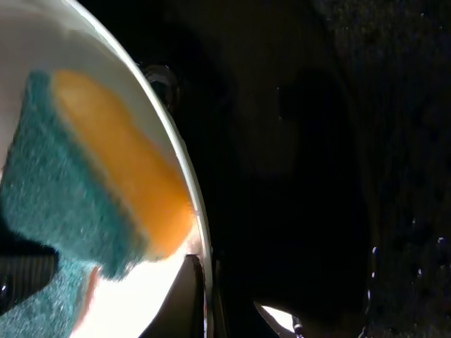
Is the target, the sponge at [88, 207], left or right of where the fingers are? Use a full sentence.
In the photo, the sponge at [88, 207] is found to the left of the gripper.
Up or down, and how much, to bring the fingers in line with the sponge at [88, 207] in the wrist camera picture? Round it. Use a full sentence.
The vertical component of the sponge at [88, 207]'s offset from the gripper axis, in the wrist image, is 3 cm up.
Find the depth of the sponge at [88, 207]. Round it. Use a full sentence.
Seen from the camera, the sponge at [88, 207] lies at a depth of 8 cm.
